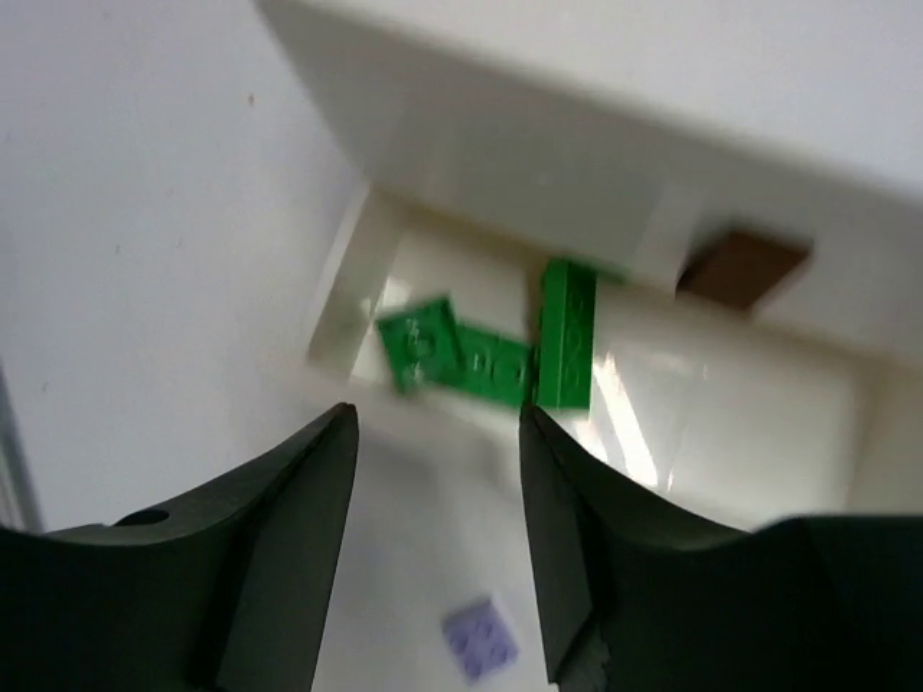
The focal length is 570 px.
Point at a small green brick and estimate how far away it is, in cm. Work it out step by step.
Location: (498, 361)
Endpoints: (463, 357), (532, 379)
Size in pixels = √((532 − 463)² + (379 − 357)²) = 72 px
Actual size ≈ 3.1 cm
Depth = focal length × actual size / size in pixels = 570 × 3.1 / 72 = 24.5 cm
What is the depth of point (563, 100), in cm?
10.4
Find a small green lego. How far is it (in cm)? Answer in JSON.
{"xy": [568, 284], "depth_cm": 23.6}
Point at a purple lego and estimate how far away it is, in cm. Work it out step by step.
Location: (482, 645)
Endpoints: (453, 654), (505, 626)
Size in pixels = √((505 − 453)² + (654 − 626)²) = 59 px
Actual size ≈ 3.3 cm
Depth = focal length × actual size / size in pixels = 570 × 3.3 / 59 = 31.9 cm
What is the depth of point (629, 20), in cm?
10.1
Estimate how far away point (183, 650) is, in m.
0.061
